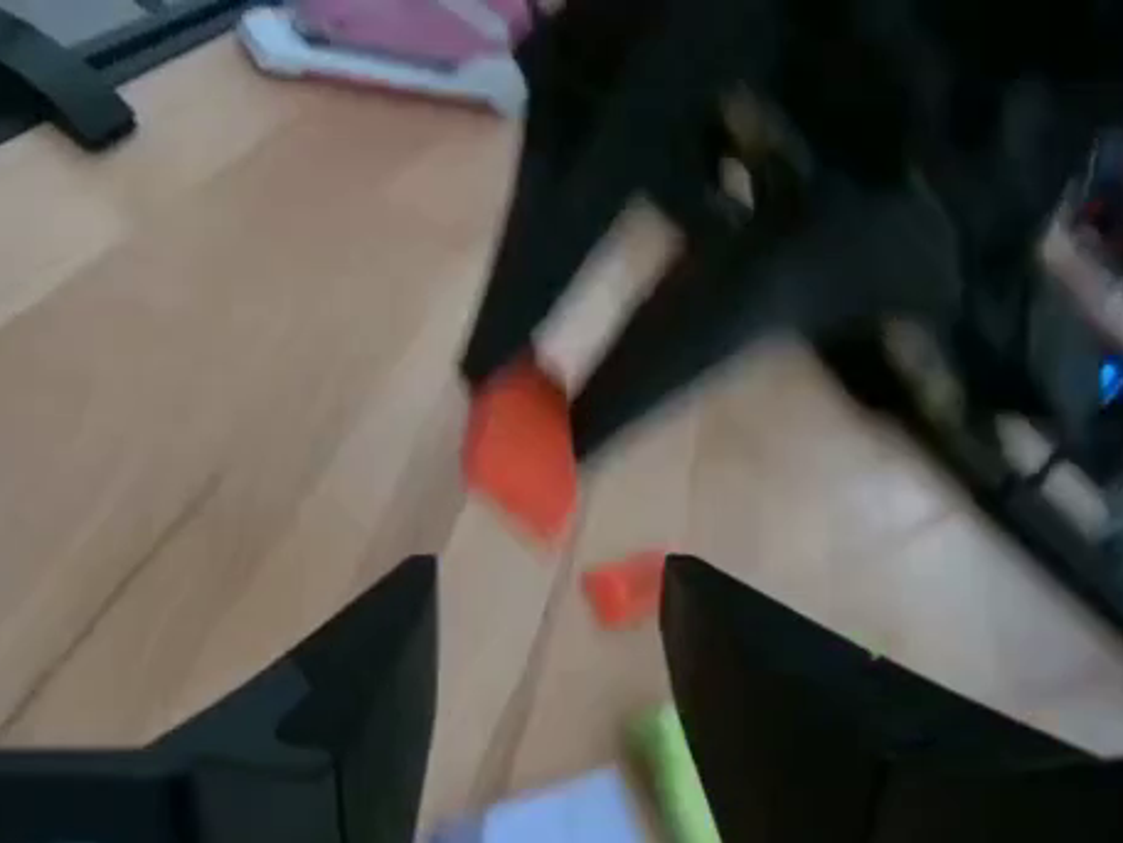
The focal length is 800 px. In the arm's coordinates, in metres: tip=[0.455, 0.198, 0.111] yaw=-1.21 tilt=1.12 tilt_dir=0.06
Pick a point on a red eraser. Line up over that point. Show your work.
Red eraser: at (520, 464)
Going straight down, the gripper lands at: (252, 794)
Offset right in the image ≈ -0.001 m
Offset up in the image ≈ 0.024 m
Image right, in the arm's axes = (cos(yaw), sin(yaw)) = (cos(-1.21), sin(-1.21)) = (0.353, -0.936)
Image up, in the arm's axes = (-sin(yaw), cos(yaw)) = (0.936, 0.353)
Move = offset right · image right + offset up · image up = -0.001 · (0.353, -0.936) + 0.024 · (0.936, 0.353) = (0.022, 0.009) m
Target = tip + move = (0.455, 0.198) + (0.022, 0.009) = (0.477, 0.207) m
Distance to move = √(0.022² + 0.009²) = 0.024 m
Lined up before moving (within 0.02 m)? 0.024 ≥ 0.02, so no
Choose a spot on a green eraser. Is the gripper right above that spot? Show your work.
Green eraser: at (656, 730)
Going straight down, the gripper lands at: (252, 794)
Offset right in the image ≈ 0.123 m
Offset up in the image ≈ 0.035 m
Image right, in the arm's axes = (cos(yaw), sin(yaw)) = (cos(-1.21), sin(-1.21)) = (0.353, -0.936)
Image up, in the arm's axes = (-sin(yaw), cos(yaw)) = (0.936, 0.353)
Move = offset right · image right + offset up · image up = 0.123 · (0.353, -0.936) + 0.035 · (0.936, 0.353) = (0.076, -0.103) m
Target = tip + move = (0.455, 0.198) + (0.076, -0.103) = (0.531, 0.095) m
Distance to move = √(0.076² + (-0.103)²) = 0.128 m
Lined up (within 0.02 m)? 0.128 ≥ 0.02, so no
